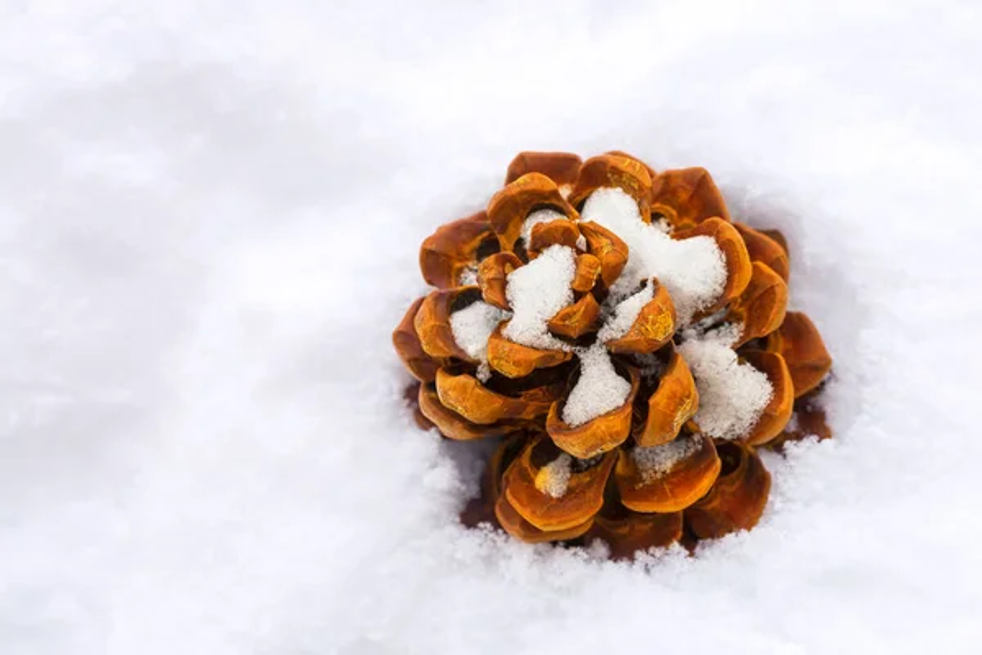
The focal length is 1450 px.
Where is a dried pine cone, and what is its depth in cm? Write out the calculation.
Location: (612, 352)
Opposite edges: (445, 225), (770, 477)
Size in the image = √((770 - 445)² + (477 - 225)²) = 411 px
Actual size ≈ 5.4 cm
Depth = focal length · actual size / size in the image = 1450 · 5.4 / 411 = 19.1 cm
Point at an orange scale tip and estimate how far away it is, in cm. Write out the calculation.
Location: (490, 400)
Opposite edges: (437, 390), (549, 408)
Size in the image = √((549 - 437)² + (408 - 390)²) = 113 px
Actual size ≈ 1.4 cm
Depth = focal length · actual size / size in the image = 1450 · 1.4 / 113 = 18.0 cm
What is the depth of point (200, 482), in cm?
20.1
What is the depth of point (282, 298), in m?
0.214
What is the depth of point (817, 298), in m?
0.209
